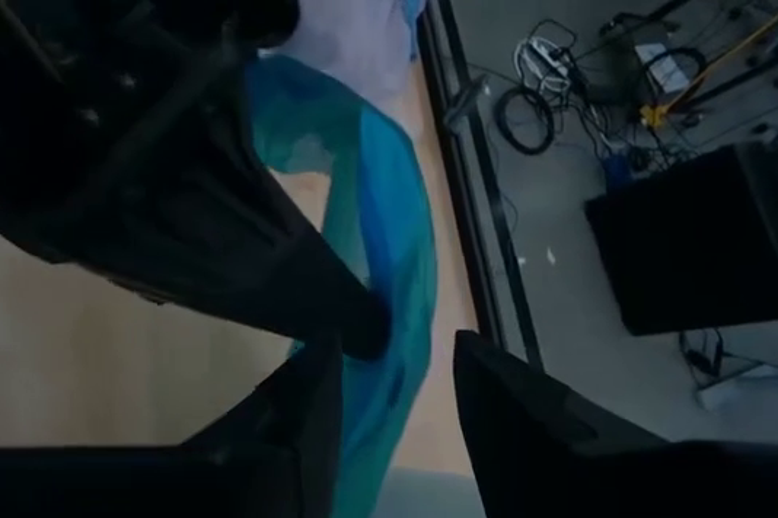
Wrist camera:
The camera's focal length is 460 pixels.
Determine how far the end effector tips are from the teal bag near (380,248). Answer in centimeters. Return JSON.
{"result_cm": 3.6}

